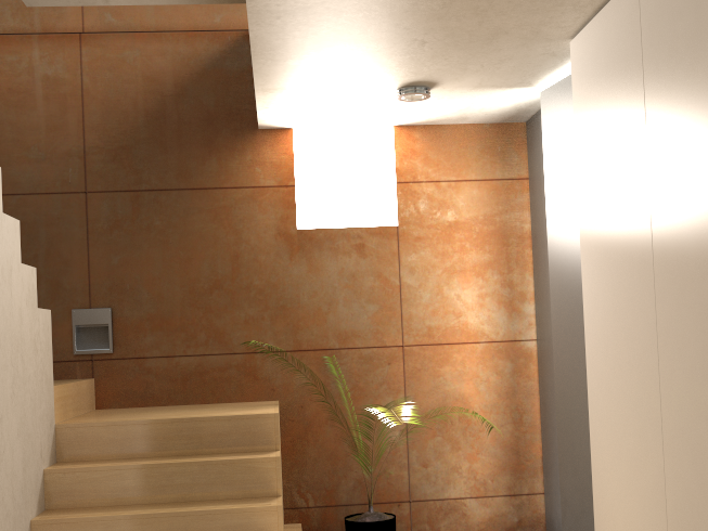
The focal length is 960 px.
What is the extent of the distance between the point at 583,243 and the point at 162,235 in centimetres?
258

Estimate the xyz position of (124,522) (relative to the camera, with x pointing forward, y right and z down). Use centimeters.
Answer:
(401, -97, 109)

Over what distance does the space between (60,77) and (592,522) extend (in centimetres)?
383

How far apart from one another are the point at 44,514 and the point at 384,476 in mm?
2121

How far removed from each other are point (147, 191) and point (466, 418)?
2.30 m

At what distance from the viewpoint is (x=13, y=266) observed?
3.95 meters

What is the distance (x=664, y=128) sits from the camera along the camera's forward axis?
3.24 metres

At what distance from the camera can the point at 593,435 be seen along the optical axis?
4.04 m

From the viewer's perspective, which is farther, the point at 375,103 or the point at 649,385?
the point at 375,103

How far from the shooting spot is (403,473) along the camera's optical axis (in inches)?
221

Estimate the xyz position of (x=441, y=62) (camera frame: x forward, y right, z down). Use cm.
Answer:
(450, 41, -94)

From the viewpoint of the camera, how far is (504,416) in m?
5.68

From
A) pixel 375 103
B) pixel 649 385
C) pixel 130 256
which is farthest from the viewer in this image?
pixel 130 256

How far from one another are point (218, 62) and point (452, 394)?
2398 mm

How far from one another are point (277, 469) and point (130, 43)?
109 inches

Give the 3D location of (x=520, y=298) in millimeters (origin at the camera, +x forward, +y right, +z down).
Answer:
(5746, 1000, 199)

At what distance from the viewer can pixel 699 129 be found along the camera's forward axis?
2965 millimetres

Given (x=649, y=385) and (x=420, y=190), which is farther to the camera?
(x=420, y=190)

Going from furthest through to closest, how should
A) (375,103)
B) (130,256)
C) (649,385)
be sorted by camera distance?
(130,256)
(375,103)
(649,385)

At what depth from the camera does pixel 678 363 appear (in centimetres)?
316

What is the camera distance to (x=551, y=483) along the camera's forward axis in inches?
216

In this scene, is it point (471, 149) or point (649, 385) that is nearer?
point (649, 385)

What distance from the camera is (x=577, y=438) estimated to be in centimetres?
467
